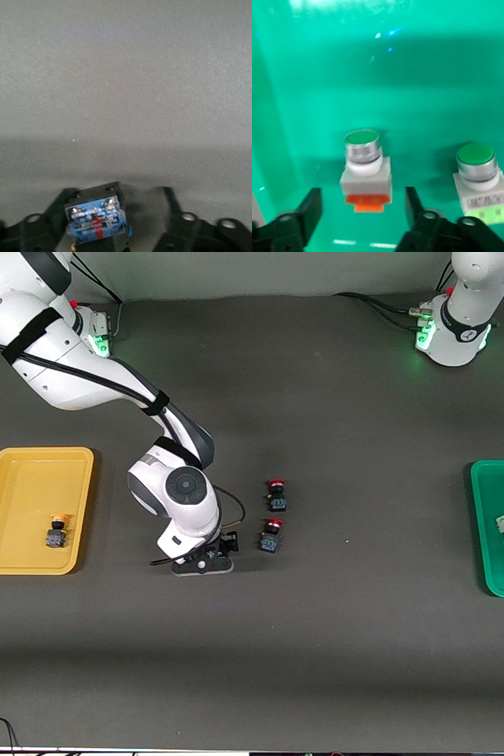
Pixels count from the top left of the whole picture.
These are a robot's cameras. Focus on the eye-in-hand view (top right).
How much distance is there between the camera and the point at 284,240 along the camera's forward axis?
0.284 feet

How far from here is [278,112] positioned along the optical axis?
0.162m

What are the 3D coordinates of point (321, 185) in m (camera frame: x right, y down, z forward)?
(-0.055, 0.058, 0.195)

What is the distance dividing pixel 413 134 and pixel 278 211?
0.462 feet

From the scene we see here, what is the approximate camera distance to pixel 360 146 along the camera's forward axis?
5.69 inches

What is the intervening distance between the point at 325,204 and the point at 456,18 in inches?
7.71

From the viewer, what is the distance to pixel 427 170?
6.95 inches

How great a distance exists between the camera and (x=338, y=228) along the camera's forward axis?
0.728 feet

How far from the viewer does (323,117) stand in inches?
6.35

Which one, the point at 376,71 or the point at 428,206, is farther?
the point at 428,206

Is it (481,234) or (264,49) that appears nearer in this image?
(481,234)

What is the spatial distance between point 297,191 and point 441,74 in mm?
167

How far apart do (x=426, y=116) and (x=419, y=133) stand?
0.050 ft

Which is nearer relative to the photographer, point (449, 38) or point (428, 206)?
point (449, 38)

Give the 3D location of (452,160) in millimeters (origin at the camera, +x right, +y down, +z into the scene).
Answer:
(62, 29, 170)

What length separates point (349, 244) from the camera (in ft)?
0.766

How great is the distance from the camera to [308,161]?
18.3cm
